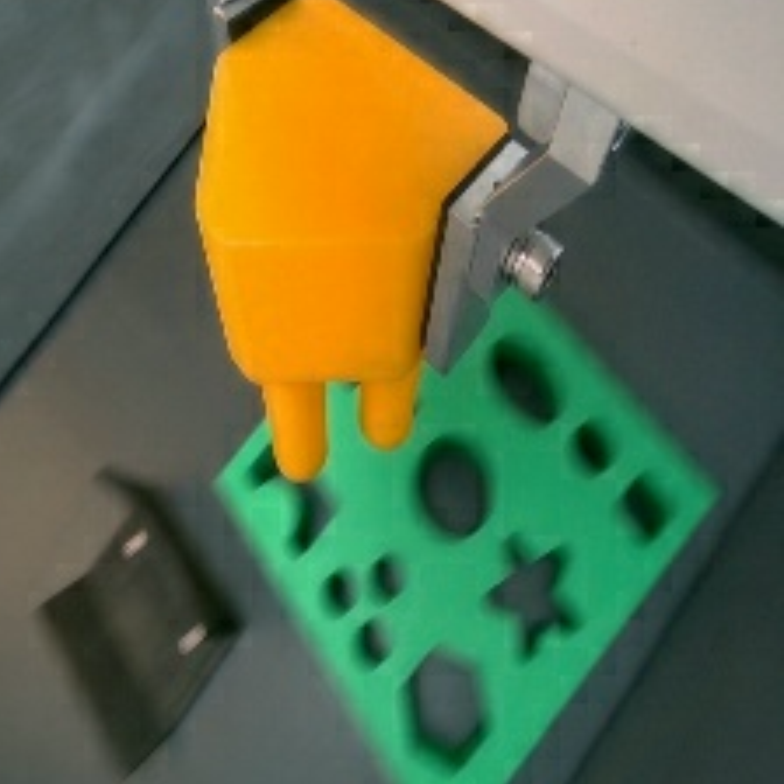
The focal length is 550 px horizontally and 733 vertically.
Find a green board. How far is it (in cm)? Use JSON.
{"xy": [456, 586], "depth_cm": 34.7}
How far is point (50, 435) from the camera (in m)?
0.49
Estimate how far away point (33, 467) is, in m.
0.49
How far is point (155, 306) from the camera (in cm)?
50.2
